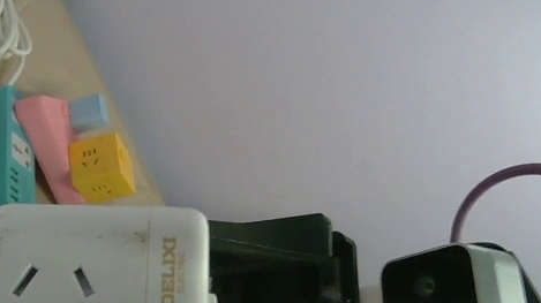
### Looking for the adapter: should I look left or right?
left

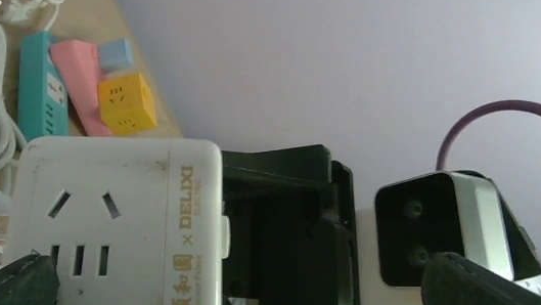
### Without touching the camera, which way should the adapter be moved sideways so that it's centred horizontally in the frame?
right

